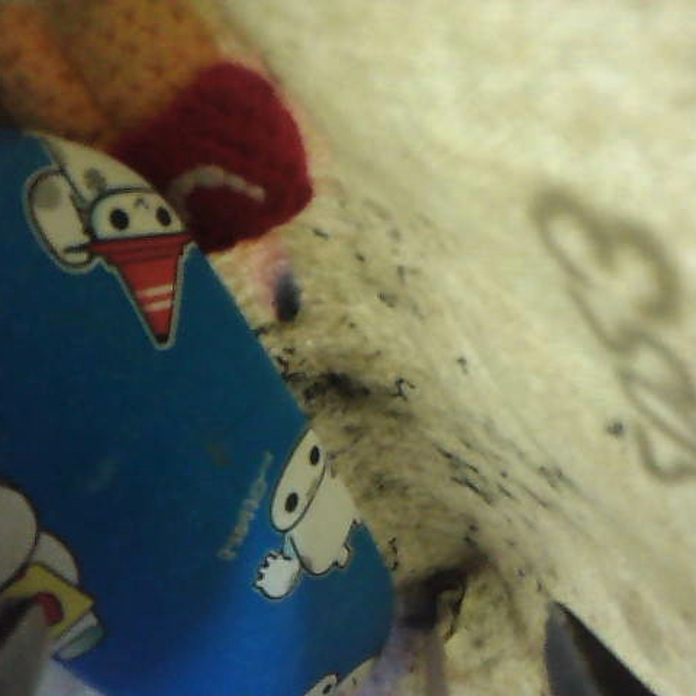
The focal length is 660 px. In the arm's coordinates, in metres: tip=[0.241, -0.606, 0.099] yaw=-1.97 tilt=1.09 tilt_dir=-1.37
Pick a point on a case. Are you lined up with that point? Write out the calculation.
Case: at (93, 463)
Where the gripper would land if it went straight down: (175, 582)
Error right in the image: about -0.015 m
Error up in the image: about 0.020 m
Image right, in the arm's axes = (cos(yaw), sin(yaw)) = (cos(-1.97), sin(-1.97)) = (-0.389, -0.921)
Image up, in the arm's axes = (-sin(yaw), cos(yaw)) = (0.921, -0.389)
Move = error right * image right + error up * image up = -0.015 * (-0.389, -0.921) + 0.020 * (0.921, -0.389) = (0.024, 0.006) m
Target = tip + move = (0.241, -0.606) + (0.024, 0.006) = (0.265, -0.600) m
Distance to move = sqrt(0.024^2 + 0.006^2) = 0.025 m
Lined up (within 0.02 m)? 0.025 >= 0.02, so no
